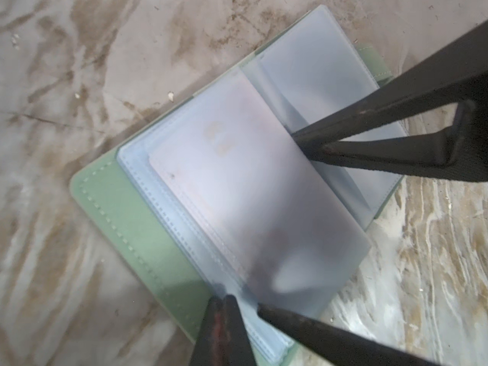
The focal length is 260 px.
> Given the holder seen at (137, 219), is the sleeve seen at (260, 338) left or right of it in the image?
a: left b: right
b
> Judging by the image, which way, down or up, should the holder seen at (137, 219) go to reach the sleeve seen at (260, 338)?
a: down b: up
a
> Would a 1 in advance along the gripper axis move the fingertips beyond the level of the holder seen at (137, 219)?
a: No b: Yes
b
